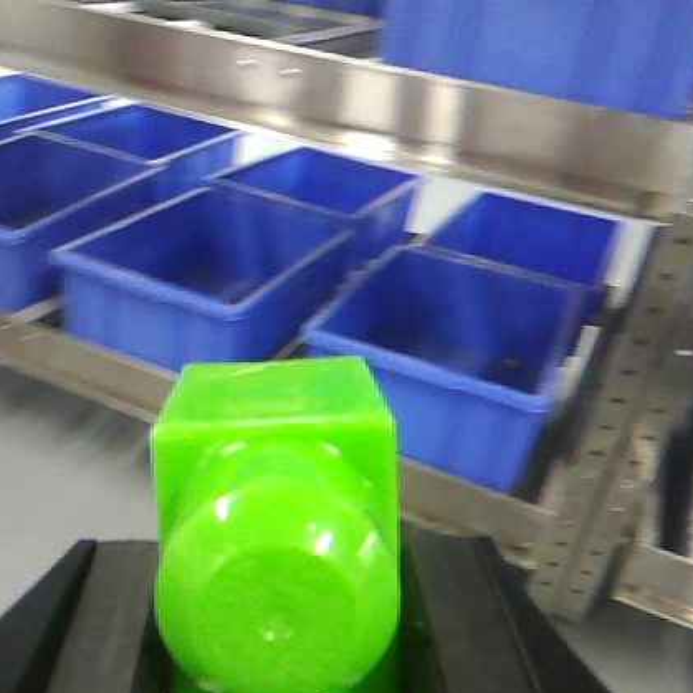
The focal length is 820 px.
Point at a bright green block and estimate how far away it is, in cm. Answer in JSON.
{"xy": [275, 498], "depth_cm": 9.9}
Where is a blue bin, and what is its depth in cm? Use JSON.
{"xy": [204, 267], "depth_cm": 170.2}
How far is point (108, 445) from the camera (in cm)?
168.5
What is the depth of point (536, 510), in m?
1.126
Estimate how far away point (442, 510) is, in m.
1.199
